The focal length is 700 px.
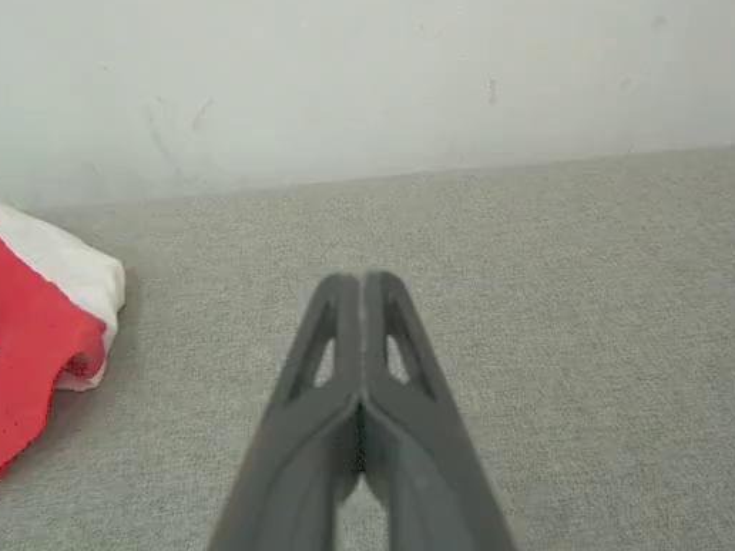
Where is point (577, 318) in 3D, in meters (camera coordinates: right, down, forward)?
(0.093, 0.019, 0.307)

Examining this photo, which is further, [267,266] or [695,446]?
[267,266]

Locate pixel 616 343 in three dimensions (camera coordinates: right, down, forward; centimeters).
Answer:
(10.5, 2.9, 29.3)

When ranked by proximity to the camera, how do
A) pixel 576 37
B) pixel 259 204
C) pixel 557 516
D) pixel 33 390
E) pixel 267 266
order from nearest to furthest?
pixel 557 516, pixel 33 390, pixel 267 266, pixel 259 204, pixel 576 37

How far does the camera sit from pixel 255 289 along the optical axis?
1.128 ft

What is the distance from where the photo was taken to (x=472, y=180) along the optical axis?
427mm

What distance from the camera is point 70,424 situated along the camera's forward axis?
0.921 feet

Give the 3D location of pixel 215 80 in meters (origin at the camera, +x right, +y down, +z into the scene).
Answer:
(-0.114, -0.147, 0.520)

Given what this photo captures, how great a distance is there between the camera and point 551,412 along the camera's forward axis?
0.27 meters

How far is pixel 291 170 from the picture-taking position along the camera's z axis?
0.57m

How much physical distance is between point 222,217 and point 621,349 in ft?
0.77

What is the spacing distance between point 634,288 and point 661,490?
4.30 inches

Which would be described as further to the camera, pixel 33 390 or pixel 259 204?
pixel 259 204

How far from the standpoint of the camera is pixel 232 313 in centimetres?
32.9

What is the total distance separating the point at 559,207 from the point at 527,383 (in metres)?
0.14

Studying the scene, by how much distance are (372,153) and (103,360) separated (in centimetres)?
32.8

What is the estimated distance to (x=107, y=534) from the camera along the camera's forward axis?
242 millimetres

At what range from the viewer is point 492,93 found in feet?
1.78

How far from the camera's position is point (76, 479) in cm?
26.0

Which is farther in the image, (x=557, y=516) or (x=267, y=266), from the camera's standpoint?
(x=267, y=266)

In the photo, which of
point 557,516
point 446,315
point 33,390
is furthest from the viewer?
point 446,315

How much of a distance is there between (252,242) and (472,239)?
0.12m

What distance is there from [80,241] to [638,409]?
0.966 feet
